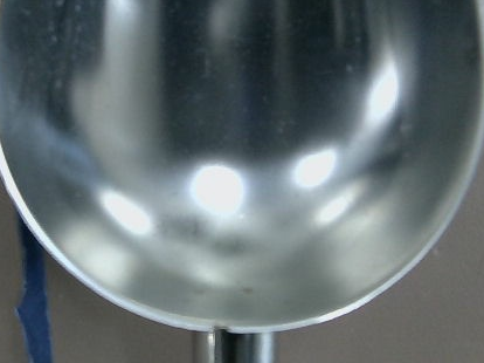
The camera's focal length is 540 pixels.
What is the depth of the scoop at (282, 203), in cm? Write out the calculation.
Physical size ≈ 10.1 cm
Edges: (15, 203), (458, 203)
Apparent size = 458 - 15 = 443 px
Depth = focal length · physical size / apparent size = 540 · 10.1 / 443 = 12.3 cm
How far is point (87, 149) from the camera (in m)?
0.12
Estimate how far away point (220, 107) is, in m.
0.13
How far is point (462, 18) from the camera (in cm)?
13.1
